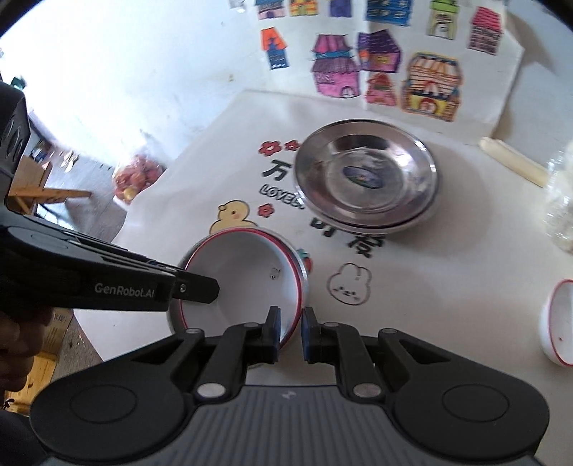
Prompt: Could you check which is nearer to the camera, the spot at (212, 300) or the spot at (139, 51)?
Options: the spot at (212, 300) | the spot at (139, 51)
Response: the spot at (212, 300)

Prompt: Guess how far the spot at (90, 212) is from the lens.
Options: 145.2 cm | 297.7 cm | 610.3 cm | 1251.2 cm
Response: 145.2 cm

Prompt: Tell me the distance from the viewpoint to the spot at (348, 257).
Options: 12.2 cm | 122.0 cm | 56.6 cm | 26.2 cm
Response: 26.2 cm

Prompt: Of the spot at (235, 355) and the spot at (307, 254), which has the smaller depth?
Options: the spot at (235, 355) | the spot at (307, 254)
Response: the spot at (235, 355)

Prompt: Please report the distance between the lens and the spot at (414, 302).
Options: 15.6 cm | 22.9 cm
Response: 22.9 cm

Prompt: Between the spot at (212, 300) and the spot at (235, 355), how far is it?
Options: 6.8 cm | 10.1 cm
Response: 10.1 cm

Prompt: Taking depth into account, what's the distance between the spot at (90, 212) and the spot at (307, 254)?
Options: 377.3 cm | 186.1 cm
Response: 186.1 cm

